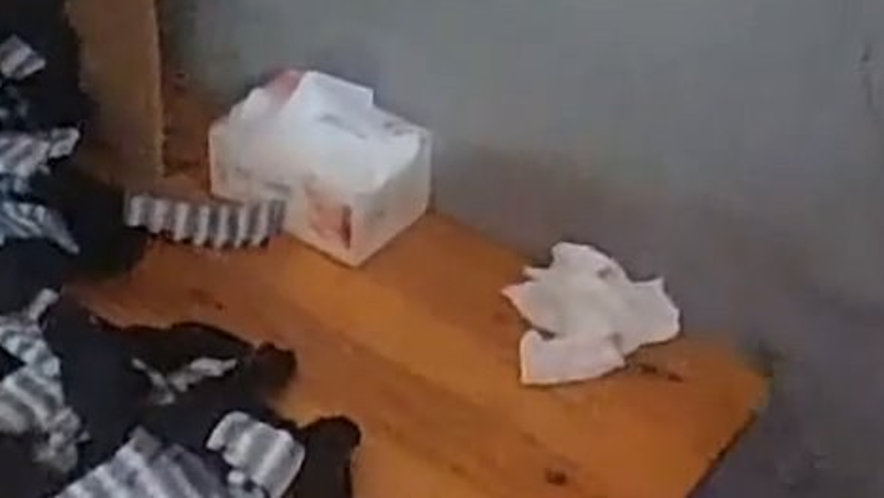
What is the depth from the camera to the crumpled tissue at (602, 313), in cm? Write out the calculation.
Opposite edges: (514, 309), (679, 310)
True size across the view ≈ 10.3 cm
Size in pixels = √((679 - 514)² + (310 - 309)²) = 165 px
Focal length ≈ 1340 px
Depth = focal length × true size / size in pixels = 1340 × 10.3 / 165 = 83.6 cm
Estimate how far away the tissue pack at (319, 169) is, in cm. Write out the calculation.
Opposite edges: (230, 108), (424, 213)
True size across the view ≈ 15.3 cm
Size in pixels = √((424 - 230)² + (213 - 108)²) = 221 px
Depth = focal length × true size / size in pixels = 1340 × 15.3 / 221 = 92.8 cm
